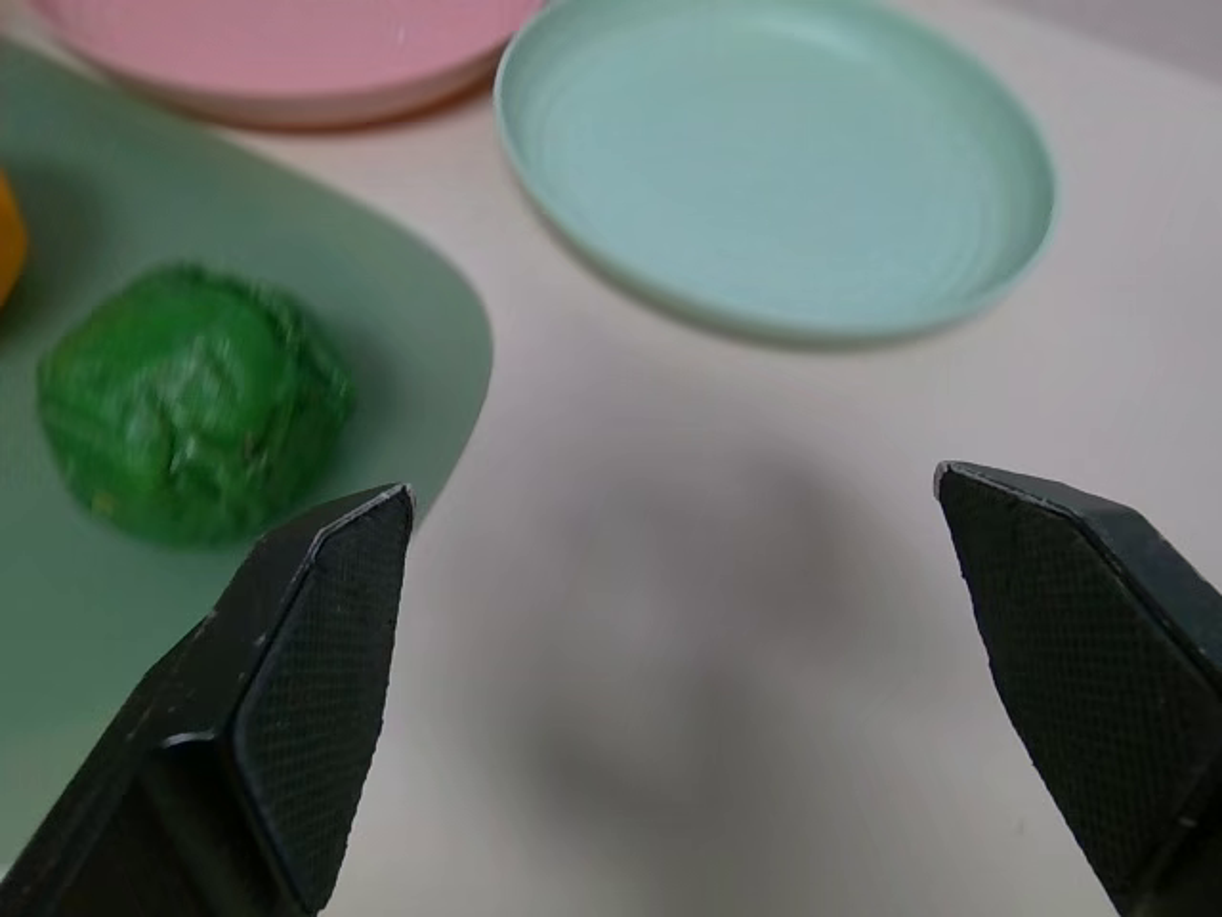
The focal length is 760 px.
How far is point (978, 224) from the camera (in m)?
0.28
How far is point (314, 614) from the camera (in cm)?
6.9
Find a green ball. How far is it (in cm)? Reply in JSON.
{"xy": [191, 402], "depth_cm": 15.0}
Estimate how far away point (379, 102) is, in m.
0.25
